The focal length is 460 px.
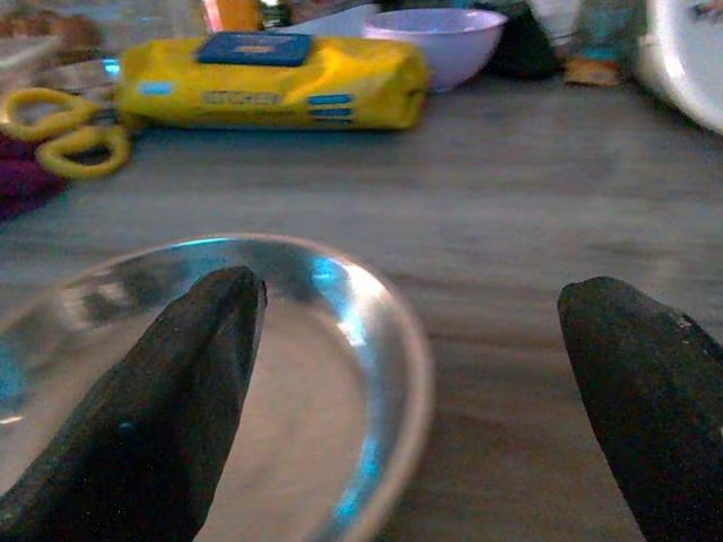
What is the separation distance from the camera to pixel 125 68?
37.6cm

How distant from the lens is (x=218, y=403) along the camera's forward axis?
74 millimetres

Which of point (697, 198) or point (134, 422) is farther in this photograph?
point (697, 198)

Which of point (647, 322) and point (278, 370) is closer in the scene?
point (647, 322)

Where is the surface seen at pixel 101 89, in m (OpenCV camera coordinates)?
(-0.238, -0.161, 0.418)

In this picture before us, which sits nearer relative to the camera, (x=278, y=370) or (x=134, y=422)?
(x=134, y=422)

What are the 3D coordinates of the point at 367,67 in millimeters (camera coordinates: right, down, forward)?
(5, -151, 348)

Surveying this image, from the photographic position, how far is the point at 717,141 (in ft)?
1.189

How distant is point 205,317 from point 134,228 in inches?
9.34

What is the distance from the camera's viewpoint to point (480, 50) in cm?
45.4

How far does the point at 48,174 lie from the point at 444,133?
11.84 inches

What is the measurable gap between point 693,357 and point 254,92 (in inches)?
13.90

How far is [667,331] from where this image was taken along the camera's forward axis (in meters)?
0.073

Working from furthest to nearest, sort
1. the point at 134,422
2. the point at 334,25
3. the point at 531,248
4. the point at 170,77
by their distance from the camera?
the point at 334,25, the point at 170,77, the point at 531,248, the point at 134,422

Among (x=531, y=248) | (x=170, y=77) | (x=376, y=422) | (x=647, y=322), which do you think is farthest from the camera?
(x=170, y=77)

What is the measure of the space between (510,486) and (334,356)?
0.245ft

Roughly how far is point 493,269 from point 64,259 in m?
0.238

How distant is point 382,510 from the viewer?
110 millimetres

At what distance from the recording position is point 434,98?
466 mm

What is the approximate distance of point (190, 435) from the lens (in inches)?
2.56

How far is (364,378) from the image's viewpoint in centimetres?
16.5

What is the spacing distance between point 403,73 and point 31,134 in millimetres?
267

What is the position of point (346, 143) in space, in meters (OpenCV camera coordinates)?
(-0.012, -0.100, 0.377)
